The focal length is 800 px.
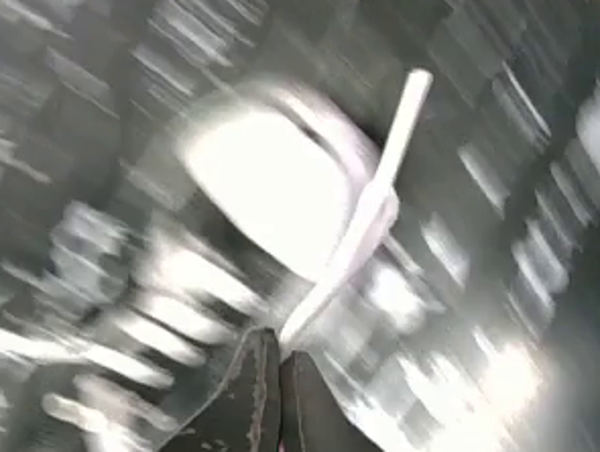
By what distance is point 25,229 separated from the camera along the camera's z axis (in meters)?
0.421

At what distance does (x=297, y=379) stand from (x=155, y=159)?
0.284 metres

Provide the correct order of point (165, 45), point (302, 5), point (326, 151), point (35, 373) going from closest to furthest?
point (326, 151)
point (302, 5)
point (165, 45)
point (35, 373)

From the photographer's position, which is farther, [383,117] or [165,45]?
[165,45]

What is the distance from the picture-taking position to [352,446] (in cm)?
9.4

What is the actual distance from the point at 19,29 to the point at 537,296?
0.295m

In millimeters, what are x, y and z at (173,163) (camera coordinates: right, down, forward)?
(-61, -30, 389)

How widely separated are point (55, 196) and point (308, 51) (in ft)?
0.504

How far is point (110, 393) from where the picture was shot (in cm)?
31.9

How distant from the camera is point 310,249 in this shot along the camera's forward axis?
0.320 metres

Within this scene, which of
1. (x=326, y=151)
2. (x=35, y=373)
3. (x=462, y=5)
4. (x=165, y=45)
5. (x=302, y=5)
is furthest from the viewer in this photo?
(x=35, y=373)

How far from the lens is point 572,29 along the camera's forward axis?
322 mm

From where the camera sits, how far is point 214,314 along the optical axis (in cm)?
32.1

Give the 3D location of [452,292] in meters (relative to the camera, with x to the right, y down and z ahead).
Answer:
(0.065, 0.028, 0.340)

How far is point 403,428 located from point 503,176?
0.384 feet

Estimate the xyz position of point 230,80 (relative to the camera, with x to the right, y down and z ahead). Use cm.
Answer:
(-3.3, -6.8, 37.7)

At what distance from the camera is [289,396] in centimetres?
11.4

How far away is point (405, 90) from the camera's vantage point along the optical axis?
347mm

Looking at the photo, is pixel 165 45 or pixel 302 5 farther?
pixel 165 45

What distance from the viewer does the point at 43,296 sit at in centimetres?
41.7

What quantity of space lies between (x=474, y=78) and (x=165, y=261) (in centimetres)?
15.0

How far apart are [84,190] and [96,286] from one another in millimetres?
49
